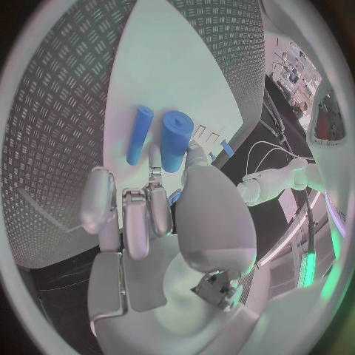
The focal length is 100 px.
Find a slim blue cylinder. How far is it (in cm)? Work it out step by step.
Pixel: (139, 135)
Edge pixels: (130, 164), (147, 107)
Apparent size = √((147 − 130)² + (164 − 107)²) = 59 px
True size ≈ 4.9 cm
Distance = focal length × true size / apparent size = 100 × 4.9 / 59 = 8.3 cm
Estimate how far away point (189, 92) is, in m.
0.09
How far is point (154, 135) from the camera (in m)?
0.11
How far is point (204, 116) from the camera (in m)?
0.14
